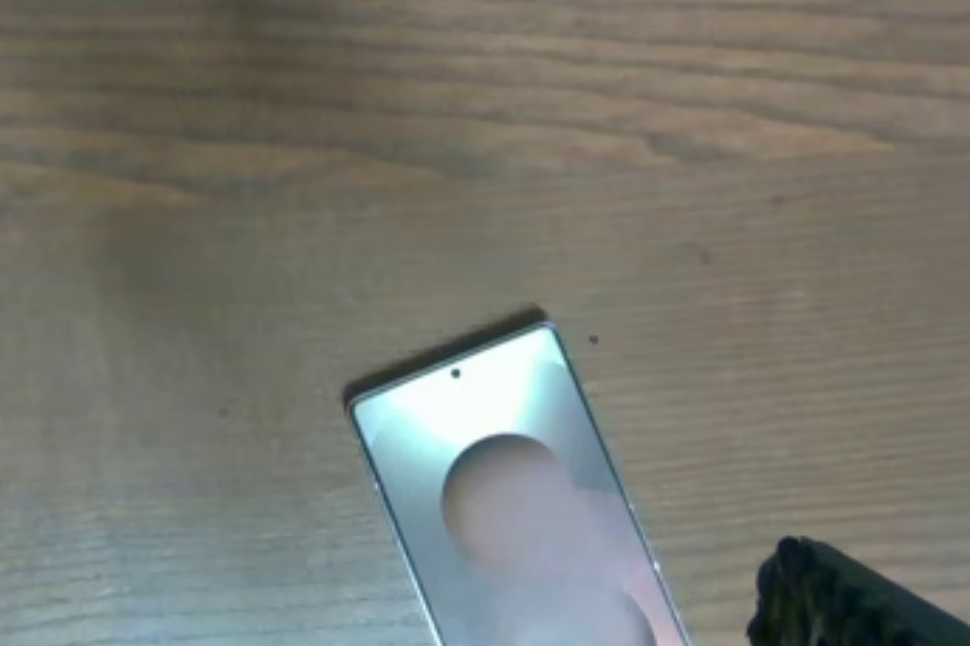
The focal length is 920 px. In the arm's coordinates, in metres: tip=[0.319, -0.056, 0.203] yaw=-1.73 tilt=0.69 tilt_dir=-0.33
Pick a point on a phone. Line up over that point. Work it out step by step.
Phone: at (562, 636)
Where the gripper would land: (265, 512)
Error right in the picture: about 0.096 m
Error up in the picture: about -0.038 m
Picture right, in the arm's axes = (cos(yaw), sin(yaw)) = (cos(-1.73), sin(-1.73)) = (-0.159, -0.987)
Picture up, in the arm's axes = (-sin(yaw), cos(yaw)) = (0.987, -0.159)
Move = error right * picture right + error up * picture up = 0.096 * (-0.159, -0.987) + (-0.038) * (0.987, -0.159) = (-0.053, -0.089) m
Goal = tip + move = (0.319, -0.056) + (-0.053, -0.089) = (0.266, -0.145) m
Length of the move = sqrt((-0.053)^2 + (-0.089)^2) = 0.104 m
Lined up already (within 0.02 m)? 0.104 >= 0.02, so no
